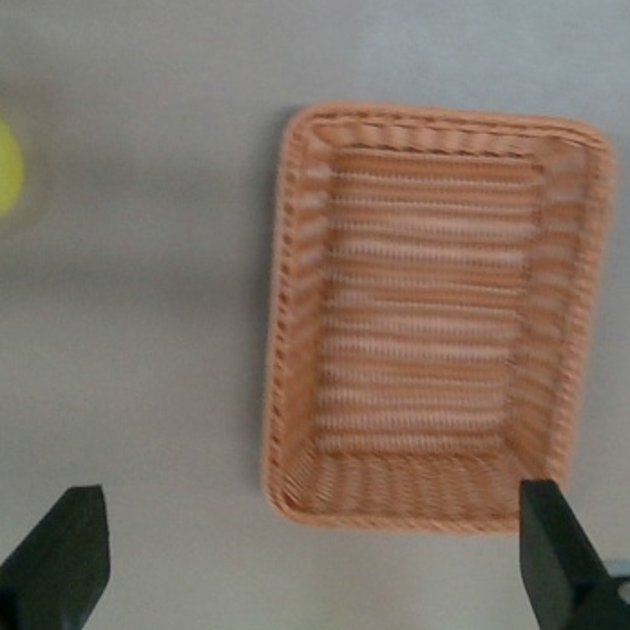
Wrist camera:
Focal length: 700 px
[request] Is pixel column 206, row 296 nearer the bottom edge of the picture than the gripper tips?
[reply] no
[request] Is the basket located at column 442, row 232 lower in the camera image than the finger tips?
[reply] no
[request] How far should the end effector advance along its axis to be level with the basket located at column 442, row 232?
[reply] ~16 in
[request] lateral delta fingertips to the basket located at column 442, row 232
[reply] 3 in right
